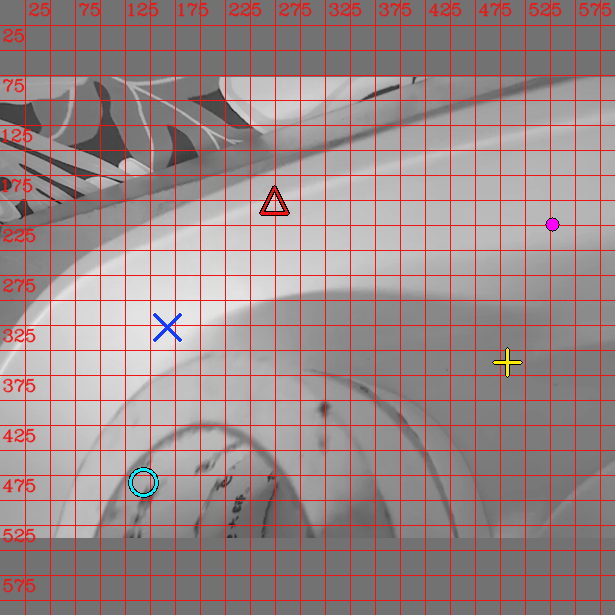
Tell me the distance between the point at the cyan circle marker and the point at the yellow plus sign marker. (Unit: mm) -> Approximately 109 millimeters
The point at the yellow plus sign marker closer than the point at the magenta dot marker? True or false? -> False
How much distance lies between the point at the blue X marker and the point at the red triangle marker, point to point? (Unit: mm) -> Approximately 67 millimeters
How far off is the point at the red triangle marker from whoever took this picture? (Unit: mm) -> Approximately 107 millimeters
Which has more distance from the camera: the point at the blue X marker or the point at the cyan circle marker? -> The point at the blue X marker
